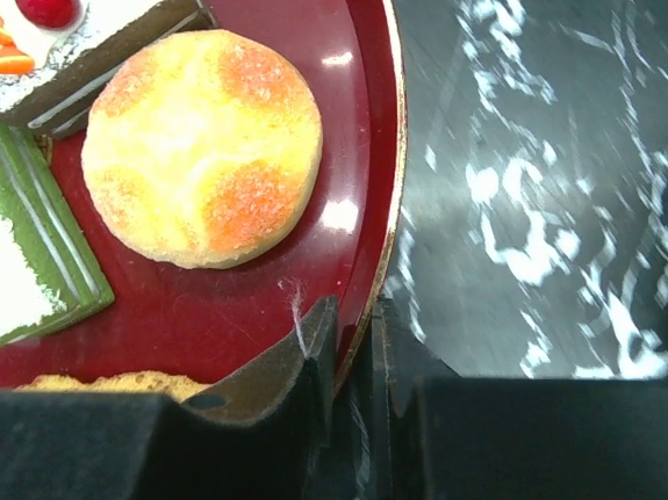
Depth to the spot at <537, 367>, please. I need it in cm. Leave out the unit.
16.1

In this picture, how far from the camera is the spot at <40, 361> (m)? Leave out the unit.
0.170

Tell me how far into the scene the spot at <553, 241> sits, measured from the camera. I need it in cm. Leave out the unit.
16.1

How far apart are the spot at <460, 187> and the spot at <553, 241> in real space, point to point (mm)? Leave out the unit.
36

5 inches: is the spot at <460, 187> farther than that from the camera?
Yep.

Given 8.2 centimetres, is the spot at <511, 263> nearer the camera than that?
Nope.

